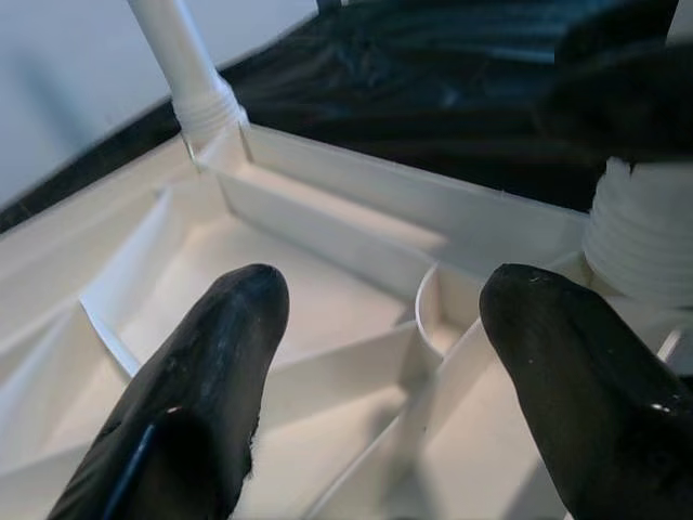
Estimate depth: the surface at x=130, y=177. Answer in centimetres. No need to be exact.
~27 cm
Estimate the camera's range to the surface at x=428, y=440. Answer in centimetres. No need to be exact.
~14 cm
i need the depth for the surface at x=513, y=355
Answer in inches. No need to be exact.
~3 in
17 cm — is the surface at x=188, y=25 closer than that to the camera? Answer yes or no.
no
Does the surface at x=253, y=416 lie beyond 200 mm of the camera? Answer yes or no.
no
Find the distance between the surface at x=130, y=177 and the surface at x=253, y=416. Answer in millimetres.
~244 mm
